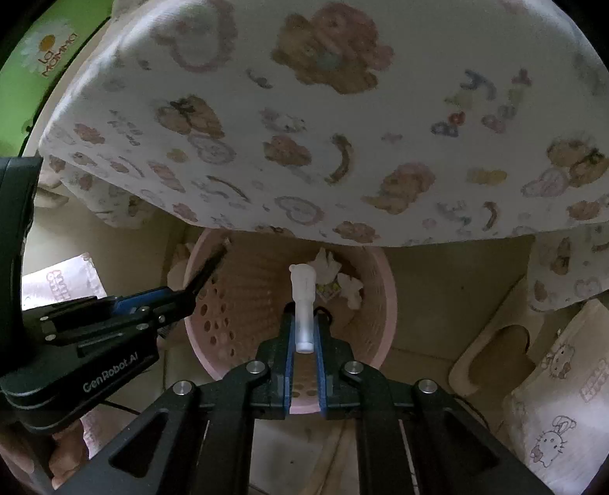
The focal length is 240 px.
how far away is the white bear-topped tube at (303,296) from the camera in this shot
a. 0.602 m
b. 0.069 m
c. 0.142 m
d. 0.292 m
c
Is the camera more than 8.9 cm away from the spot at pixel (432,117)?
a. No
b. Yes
a
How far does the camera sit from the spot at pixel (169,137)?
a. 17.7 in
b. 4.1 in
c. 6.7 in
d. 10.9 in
b
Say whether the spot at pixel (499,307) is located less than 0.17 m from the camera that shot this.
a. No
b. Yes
a
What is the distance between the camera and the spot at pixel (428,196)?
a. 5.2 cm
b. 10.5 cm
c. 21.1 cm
b
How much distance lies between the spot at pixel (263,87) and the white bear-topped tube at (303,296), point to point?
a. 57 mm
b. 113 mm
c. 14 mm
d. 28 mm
b
